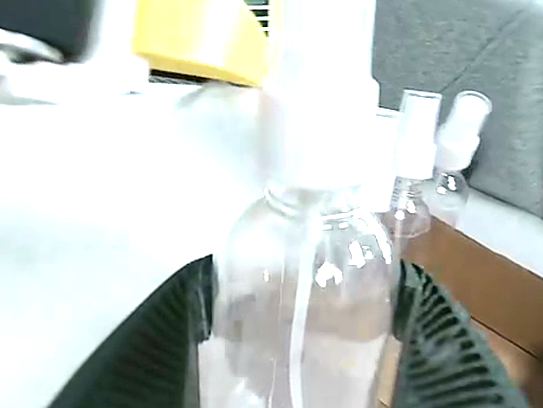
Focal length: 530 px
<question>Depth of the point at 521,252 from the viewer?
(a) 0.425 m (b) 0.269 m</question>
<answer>a</answer>
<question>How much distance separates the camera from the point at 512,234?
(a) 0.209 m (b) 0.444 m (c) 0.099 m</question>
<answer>b</answer>
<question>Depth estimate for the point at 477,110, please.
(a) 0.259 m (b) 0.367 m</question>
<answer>a</answer>
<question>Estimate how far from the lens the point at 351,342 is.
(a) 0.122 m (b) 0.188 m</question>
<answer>a</answer>
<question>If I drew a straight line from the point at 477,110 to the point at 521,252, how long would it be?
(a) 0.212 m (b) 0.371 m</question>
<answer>a</answer>
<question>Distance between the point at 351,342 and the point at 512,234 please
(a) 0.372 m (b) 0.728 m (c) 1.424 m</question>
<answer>a</answer>
